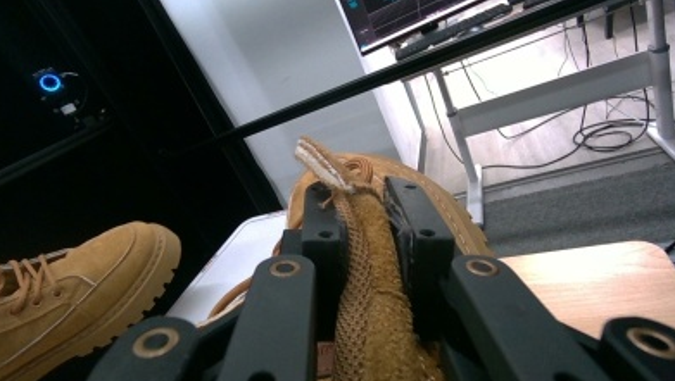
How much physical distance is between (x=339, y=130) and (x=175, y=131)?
73.9 cm

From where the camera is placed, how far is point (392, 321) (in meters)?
0.072

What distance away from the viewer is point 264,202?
1654 millimetres

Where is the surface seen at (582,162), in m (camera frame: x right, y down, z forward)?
(1.071, -0.121, 1.654)

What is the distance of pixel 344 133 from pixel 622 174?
1149 millimetres

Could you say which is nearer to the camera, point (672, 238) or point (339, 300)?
point (339, 300)

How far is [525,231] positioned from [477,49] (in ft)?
2.591

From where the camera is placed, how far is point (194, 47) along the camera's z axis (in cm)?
169.0

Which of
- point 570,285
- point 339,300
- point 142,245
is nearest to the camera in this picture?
point 339,300

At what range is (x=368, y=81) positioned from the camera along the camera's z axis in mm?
1090

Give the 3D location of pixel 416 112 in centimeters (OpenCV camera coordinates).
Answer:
(50.3, -49.4, 239.0)

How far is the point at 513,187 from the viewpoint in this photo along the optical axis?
5.616ft

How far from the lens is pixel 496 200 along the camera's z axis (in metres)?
1.684

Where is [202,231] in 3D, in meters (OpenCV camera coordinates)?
(-0.584, 0.179, 1.615)

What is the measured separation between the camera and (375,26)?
1.565m

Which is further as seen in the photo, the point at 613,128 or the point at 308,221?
the point at 613,128

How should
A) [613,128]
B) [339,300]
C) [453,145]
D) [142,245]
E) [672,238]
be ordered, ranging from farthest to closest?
1. [453,145]
2. [613,128]
3. [672,238]
4. [142,245]
5. [339,300]

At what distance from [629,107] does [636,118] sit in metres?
0.122

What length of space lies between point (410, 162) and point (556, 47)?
1.075 m

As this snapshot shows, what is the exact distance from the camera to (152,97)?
1.379 metres

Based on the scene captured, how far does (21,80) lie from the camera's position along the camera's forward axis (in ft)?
3.828

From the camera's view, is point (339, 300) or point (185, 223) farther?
point (185, 223)

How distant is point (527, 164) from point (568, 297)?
5.066 ft
